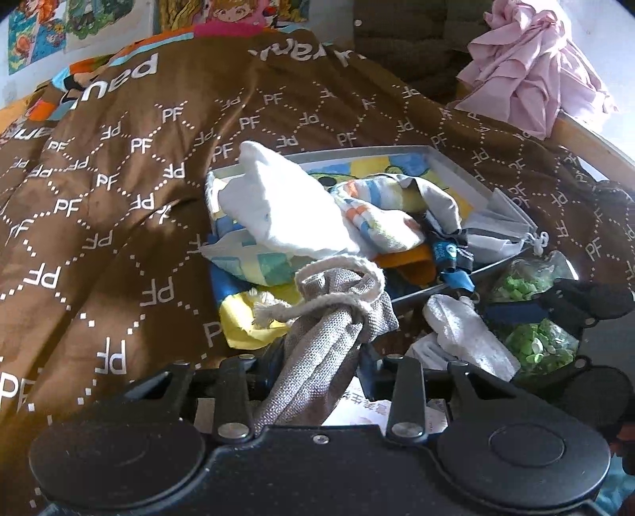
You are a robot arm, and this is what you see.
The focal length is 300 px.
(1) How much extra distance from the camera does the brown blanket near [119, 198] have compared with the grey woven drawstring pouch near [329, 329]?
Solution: 16.7 cm.
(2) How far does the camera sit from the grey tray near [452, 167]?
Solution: 40.3 cm.
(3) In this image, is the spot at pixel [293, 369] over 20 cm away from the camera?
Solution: No.
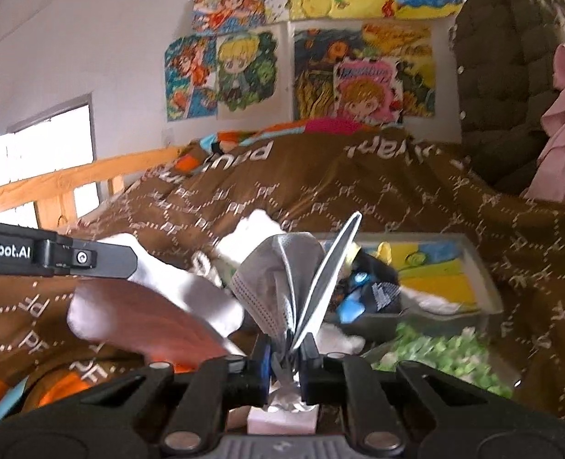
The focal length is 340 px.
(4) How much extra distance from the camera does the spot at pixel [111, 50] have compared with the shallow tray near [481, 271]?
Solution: 96.3 cm.
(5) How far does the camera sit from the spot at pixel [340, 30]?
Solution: 109.5 cm.
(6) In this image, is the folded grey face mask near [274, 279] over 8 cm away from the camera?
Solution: Yes.
